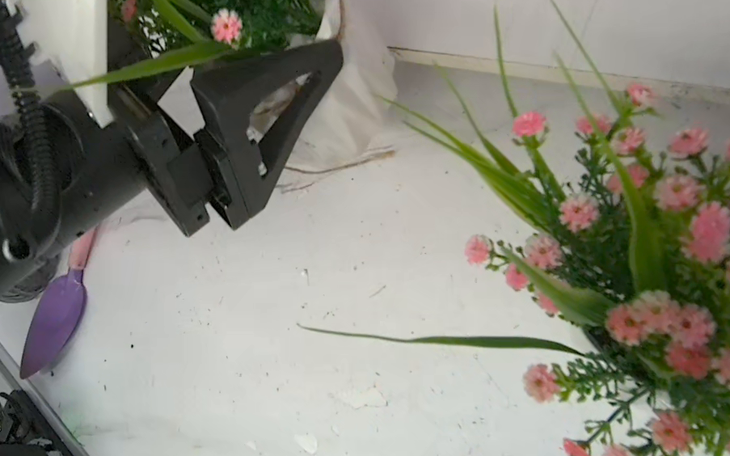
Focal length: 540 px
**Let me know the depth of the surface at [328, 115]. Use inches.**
10.8 inches

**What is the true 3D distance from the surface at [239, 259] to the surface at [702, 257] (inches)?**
12.7 inches

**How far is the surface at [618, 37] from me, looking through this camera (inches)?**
11.2 inches

